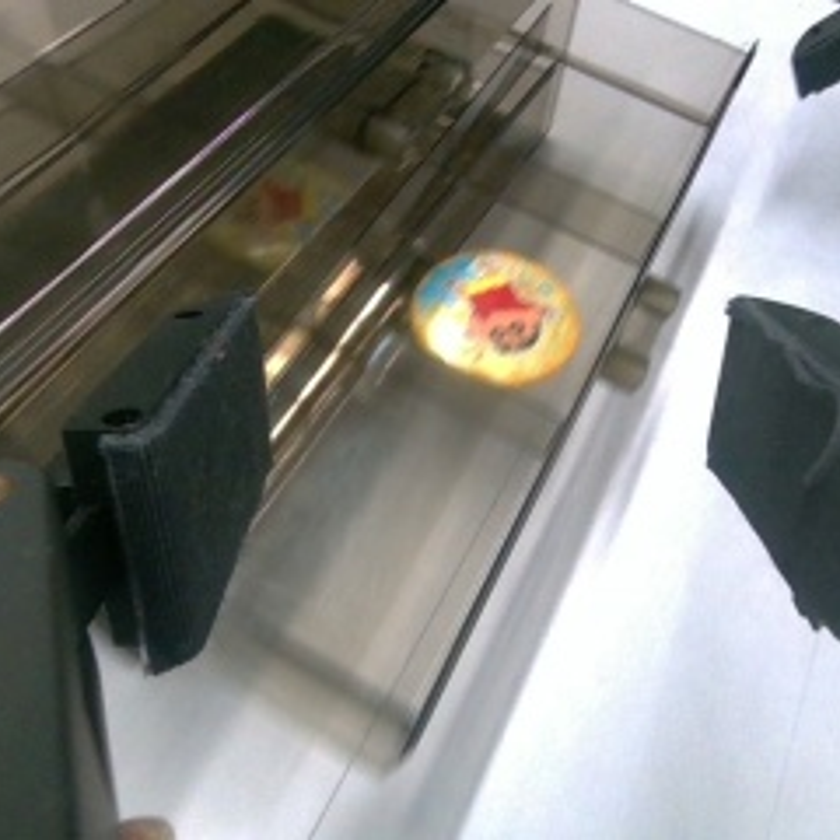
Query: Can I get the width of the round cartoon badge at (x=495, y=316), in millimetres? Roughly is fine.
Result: 43 millimetres.
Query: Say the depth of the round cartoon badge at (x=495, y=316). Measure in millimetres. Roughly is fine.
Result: 196 millimetres.
